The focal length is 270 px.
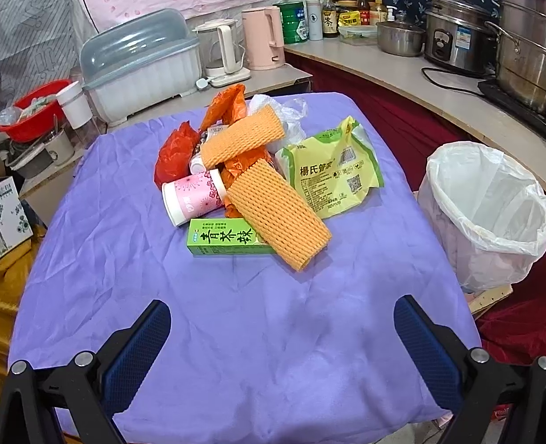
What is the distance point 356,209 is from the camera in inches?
14.63

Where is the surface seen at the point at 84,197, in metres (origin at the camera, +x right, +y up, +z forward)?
(-0.382, 0.048, 0.457)

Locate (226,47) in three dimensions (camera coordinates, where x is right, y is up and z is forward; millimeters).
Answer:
(-150, 548, 729)

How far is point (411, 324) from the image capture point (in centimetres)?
8.9

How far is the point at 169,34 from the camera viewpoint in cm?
67.8

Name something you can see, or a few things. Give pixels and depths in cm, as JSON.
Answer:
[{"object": "yellow-green food packet", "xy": [335, 172], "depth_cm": 36.6}, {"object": "green carton", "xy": [219, 236], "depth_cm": 32.5}, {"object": "wrinkled purple cloth", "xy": [137, 259], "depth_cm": 34.7}, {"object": "pink paper cup", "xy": [190, 199], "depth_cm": 35.3}, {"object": "red plastic bag", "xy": [173, 154], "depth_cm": 39.0}, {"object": "bench", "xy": [235, 353], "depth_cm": 25.8}]

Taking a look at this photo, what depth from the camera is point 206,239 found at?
324mm

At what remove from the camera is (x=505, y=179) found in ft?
1.25

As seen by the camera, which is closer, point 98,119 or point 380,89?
point 380,89

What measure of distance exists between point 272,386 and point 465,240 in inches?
11.71

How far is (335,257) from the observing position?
32.4 centimetres

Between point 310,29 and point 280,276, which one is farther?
point 310,29

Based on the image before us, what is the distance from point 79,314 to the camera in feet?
0.96

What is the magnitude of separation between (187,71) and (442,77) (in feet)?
2.59

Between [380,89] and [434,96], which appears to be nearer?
[434,96]

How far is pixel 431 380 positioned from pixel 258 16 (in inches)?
40.13

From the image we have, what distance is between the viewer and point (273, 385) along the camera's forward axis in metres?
0.23

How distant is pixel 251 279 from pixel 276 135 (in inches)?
8.44
